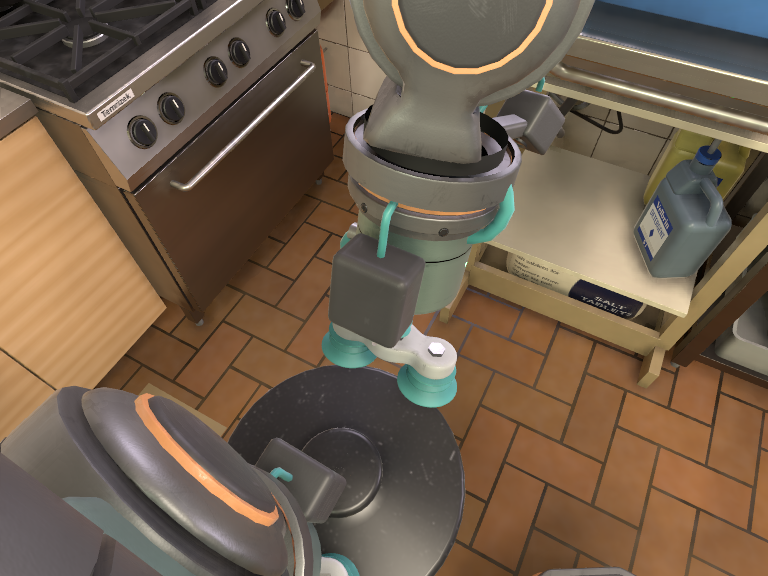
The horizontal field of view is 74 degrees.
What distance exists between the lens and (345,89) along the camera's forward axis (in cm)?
216.6

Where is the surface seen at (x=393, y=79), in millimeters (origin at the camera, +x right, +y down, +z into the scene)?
(3, -66, 162)

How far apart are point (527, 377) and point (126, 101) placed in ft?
4.138

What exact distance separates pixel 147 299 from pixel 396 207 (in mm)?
1509

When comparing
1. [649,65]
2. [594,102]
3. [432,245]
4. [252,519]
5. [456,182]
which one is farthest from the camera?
[594,102]

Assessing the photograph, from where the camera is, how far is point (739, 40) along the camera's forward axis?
55.9 cm

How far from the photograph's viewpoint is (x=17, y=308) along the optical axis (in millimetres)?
1154

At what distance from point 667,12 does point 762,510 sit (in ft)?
4.430

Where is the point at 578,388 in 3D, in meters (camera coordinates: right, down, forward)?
(0.580, 0.300, 1.533)

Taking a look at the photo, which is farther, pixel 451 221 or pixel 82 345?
pixel 82 345

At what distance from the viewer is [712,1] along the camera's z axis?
0.531 metres

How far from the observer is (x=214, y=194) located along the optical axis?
1.377m

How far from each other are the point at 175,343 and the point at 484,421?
39.05 inches

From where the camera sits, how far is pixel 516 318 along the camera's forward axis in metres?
1.674

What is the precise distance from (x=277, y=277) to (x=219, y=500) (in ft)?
5.635

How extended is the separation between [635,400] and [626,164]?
0.823 m

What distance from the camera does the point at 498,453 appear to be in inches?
56.21

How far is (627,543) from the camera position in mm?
1295

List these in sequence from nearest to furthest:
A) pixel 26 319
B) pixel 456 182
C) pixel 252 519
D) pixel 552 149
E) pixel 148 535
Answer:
pixel 148 535, pixel 252 519, pixel 456 182, pixel 26 319, pixel 552 149

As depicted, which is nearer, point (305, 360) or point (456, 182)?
point (456, 182)

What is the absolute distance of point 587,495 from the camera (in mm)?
1361

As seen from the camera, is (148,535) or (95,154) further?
(95,154)

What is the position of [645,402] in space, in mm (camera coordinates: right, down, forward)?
(766, 335, 1504)
